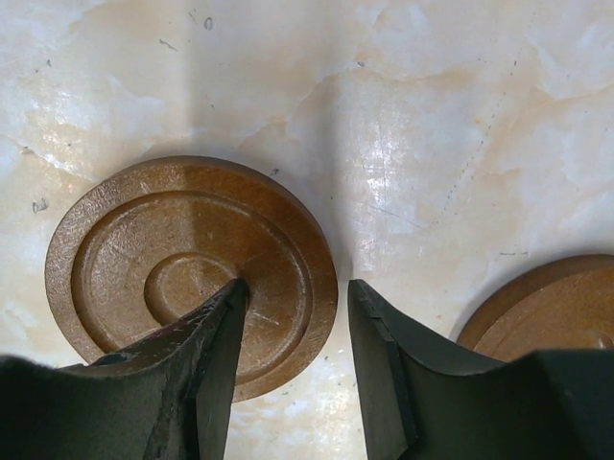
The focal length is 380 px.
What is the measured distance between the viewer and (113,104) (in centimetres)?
12.3

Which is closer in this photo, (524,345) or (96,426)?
(96,426)

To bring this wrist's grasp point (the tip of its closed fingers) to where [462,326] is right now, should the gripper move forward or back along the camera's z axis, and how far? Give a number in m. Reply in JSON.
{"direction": "forward", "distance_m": 0.022}

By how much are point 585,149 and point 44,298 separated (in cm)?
22.0

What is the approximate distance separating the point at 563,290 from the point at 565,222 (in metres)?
0.028

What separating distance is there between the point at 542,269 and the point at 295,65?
130 mm

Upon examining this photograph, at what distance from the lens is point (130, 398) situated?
4.9 centimetres

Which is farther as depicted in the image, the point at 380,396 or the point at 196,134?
the point at 196,134

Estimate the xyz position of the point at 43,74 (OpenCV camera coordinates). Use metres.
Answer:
(-0.084, -0.051, 0.118)

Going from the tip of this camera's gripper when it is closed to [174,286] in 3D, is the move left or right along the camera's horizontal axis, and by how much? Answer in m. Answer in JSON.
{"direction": "left", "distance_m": 0.048}

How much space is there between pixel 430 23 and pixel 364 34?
2.2 cm

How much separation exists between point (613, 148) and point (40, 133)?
206 mm

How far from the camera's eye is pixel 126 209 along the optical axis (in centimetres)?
13.1

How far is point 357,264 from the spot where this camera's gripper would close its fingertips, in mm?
26

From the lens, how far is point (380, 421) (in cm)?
8.8

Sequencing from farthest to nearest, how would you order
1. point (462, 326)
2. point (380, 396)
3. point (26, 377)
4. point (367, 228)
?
1. point (462, 326)
2. point (367, 228)
3. point (380, 396)
4. point (26, 377)

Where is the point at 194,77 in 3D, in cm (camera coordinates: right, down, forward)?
(-3.7, -5.1, 12.1)

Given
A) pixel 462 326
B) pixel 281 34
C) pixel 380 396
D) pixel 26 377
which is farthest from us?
pixel 462 326

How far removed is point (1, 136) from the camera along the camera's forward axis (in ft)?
0.410

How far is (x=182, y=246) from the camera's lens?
0.139 metres

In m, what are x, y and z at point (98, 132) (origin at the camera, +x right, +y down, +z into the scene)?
(-0.071, -0.034, 0.127)

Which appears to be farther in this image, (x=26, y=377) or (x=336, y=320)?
(x=336, y=320)

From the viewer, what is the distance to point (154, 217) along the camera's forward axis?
133mm

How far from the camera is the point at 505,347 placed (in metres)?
0.164

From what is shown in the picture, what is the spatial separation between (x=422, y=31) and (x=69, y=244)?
0.465 ft

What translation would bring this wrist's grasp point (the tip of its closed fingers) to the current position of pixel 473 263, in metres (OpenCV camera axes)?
(0.074, -0.008, 0.009)

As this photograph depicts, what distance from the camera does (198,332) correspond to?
0.089 m
